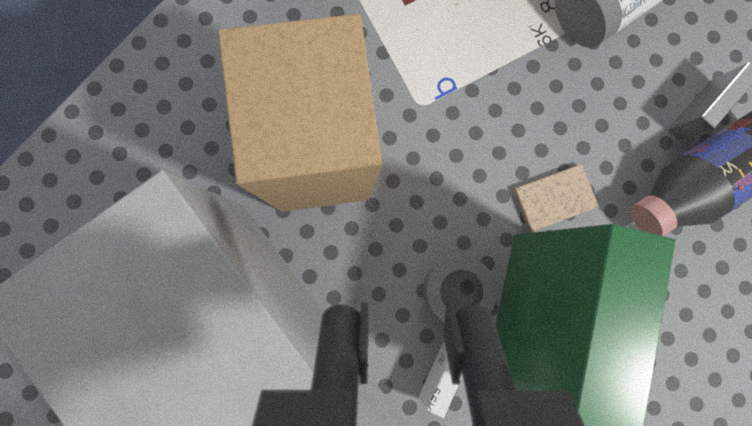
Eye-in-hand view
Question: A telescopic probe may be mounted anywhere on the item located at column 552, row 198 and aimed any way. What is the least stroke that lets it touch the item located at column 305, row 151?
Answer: Approximately 0.113 m

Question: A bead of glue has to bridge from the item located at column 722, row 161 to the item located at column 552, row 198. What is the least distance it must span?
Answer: Approximately 0.022 m

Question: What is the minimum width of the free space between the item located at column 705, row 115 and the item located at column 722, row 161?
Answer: Approximately 0.007 m

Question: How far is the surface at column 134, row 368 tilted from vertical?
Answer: Approximately 90°

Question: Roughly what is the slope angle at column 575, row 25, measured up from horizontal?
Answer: Approximately 90°

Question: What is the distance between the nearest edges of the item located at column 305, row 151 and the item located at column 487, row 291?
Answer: Approximately 0.071 m

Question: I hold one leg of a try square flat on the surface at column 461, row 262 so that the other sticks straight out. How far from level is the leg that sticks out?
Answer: Approximately 90°

